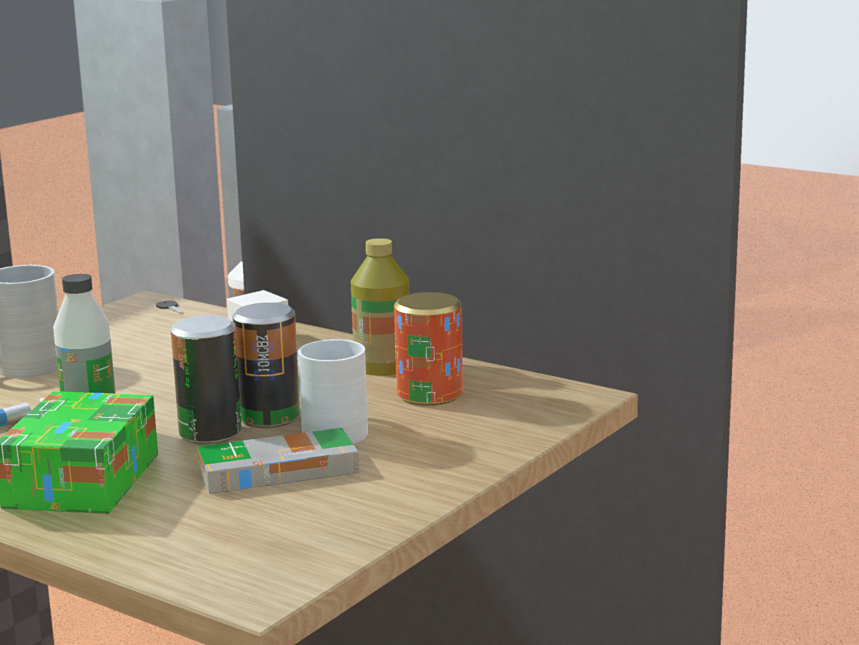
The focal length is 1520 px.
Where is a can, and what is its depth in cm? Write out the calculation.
Position in the image: (267, 364)
Edge pixels: (263, 302), (269, 427)
Size in pixels = √((269 − 263)² + (427 − 302)²) = 125 px
Actual size ≈ 13.3 cm
Depth = focal length × actual size / size in pixels = 1520 × 13.3 / 125 = 161.7 cm
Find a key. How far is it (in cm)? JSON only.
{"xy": [169, 305], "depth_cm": 203.6}
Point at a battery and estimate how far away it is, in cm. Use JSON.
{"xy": [13, 413], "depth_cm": 163.8}
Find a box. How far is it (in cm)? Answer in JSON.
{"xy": [77, 452], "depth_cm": 140.6}
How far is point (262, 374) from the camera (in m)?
1.59
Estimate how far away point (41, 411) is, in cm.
149.5
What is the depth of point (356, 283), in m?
1.75
